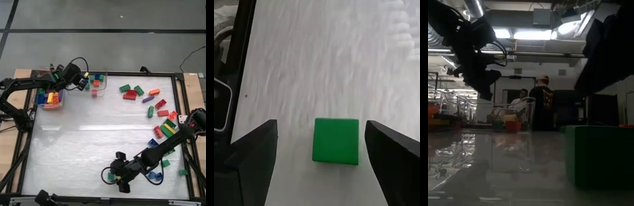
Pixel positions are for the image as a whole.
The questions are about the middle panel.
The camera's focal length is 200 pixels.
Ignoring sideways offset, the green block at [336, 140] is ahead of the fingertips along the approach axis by 2.0 cm.
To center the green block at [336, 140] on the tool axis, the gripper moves 1.2 cm right and 2.0 cm down.
